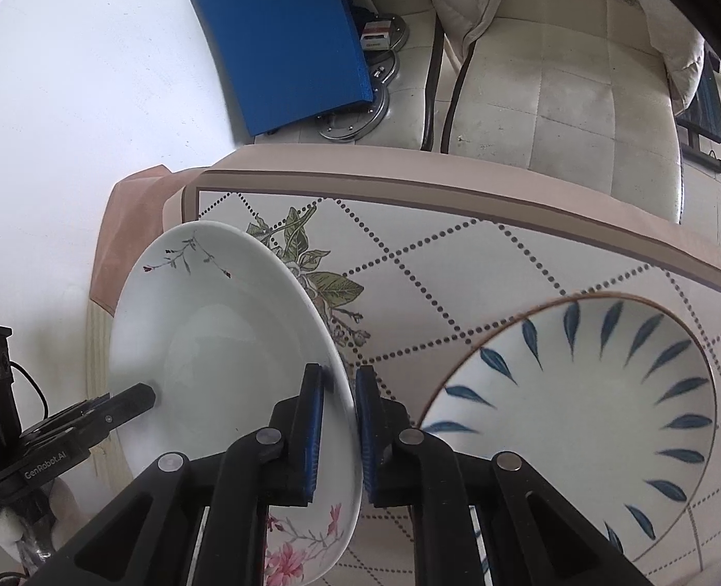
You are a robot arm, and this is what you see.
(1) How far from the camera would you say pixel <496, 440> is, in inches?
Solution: 6.0
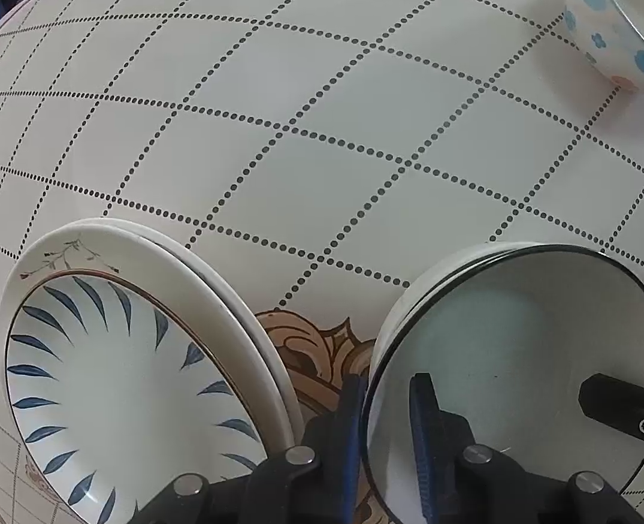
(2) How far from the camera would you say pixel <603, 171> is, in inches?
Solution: 6.1
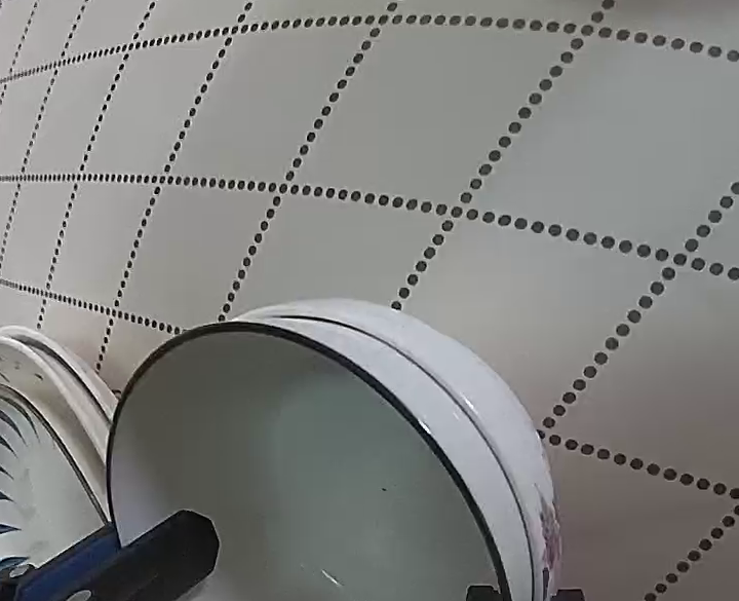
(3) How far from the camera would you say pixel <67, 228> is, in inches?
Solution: 10.7
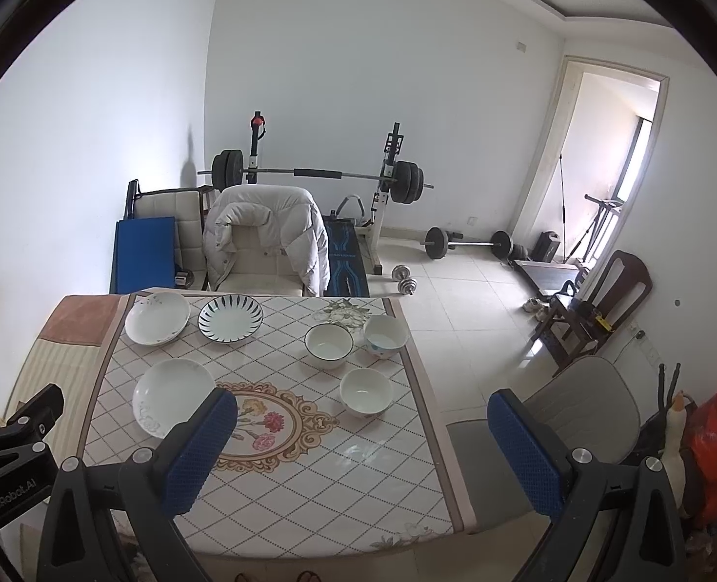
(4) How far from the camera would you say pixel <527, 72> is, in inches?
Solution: 69.8
